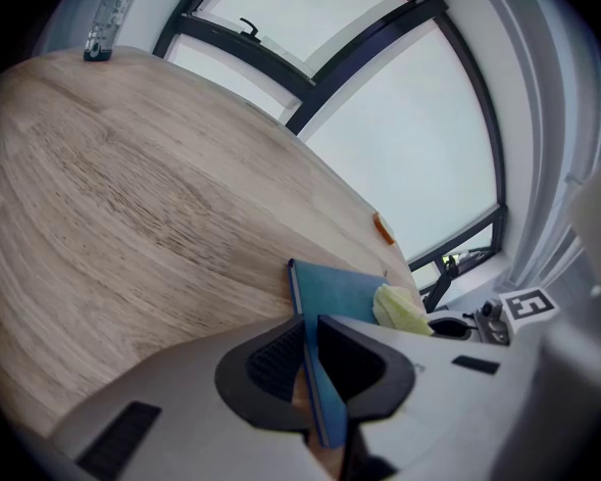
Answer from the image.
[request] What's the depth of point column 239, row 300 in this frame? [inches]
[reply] 3.6
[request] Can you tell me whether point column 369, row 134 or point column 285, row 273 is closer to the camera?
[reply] point column 285, row 273
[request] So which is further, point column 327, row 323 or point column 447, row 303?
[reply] point column 447, row 303
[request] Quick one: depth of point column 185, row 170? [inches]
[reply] 4.4
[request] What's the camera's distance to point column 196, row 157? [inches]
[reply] 5.0
